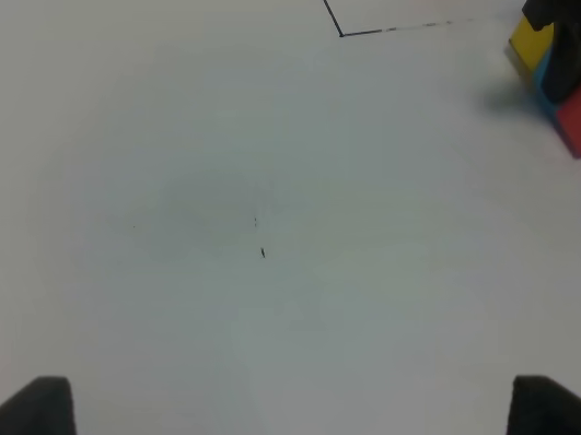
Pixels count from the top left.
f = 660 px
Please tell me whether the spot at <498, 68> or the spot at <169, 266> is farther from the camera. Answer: spot at <498, 68>
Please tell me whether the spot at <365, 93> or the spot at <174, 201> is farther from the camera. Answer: spot at <365, 93>
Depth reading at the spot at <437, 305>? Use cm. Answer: 39.5
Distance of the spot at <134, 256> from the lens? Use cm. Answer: 40.0
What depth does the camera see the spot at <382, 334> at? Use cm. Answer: 38.1
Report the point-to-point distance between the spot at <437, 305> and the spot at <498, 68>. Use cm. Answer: 22.6
